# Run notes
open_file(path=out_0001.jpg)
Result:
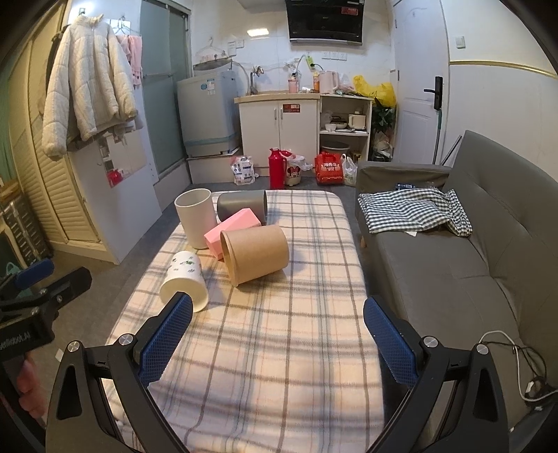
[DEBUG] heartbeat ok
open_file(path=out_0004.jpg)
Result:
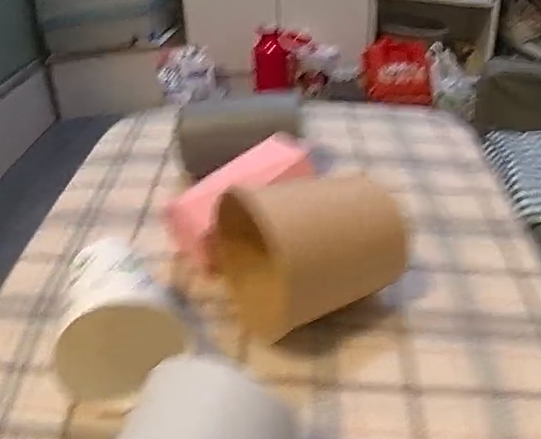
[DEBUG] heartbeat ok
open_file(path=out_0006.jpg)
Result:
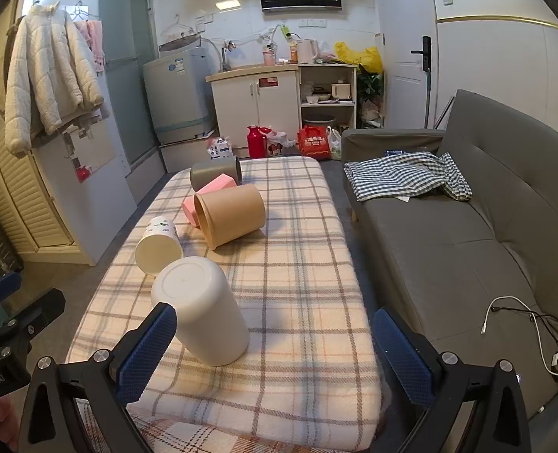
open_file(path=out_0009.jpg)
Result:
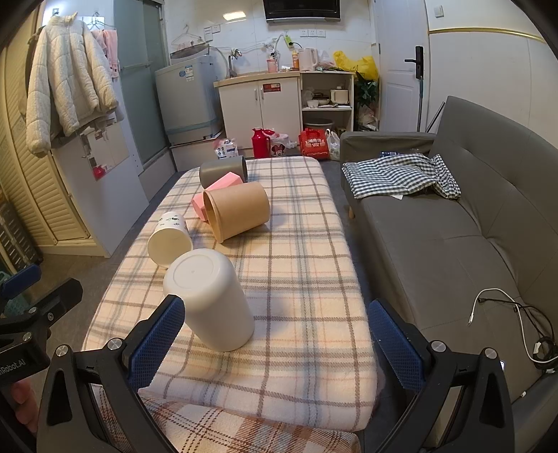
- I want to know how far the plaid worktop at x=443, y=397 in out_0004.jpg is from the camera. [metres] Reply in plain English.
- It's 0.25 metres away.
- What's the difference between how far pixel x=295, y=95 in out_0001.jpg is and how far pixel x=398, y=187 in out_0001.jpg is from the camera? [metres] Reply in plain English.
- Pixel x=295, y=95 in out_0001.jpg is farther by 0.59 metres.
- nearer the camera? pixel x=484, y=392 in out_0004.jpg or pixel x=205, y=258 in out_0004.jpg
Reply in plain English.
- The nearer one is pixel x=484, y=392 in out_0004.jpg.
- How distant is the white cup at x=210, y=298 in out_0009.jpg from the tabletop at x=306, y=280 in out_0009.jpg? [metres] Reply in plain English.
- approx 0.15 metres
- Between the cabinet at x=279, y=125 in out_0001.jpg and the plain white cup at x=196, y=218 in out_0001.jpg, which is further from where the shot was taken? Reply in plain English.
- The cabinet is the more distant one.
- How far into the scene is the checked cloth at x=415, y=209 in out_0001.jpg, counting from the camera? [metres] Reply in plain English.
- The camera is 0.78 metres from the checked cloth at x=415, y=209 in out_0001.jpg.
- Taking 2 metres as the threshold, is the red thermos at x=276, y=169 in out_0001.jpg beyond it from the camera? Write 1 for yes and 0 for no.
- 0
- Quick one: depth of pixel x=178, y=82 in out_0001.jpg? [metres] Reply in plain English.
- 1.40 metres.
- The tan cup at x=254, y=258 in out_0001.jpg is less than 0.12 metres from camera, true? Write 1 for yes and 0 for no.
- 0
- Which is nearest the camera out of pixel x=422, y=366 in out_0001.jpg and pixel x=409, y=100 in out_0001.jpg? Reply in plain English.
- Pixel x=422, y=366 in out_0001.jpg is closest.
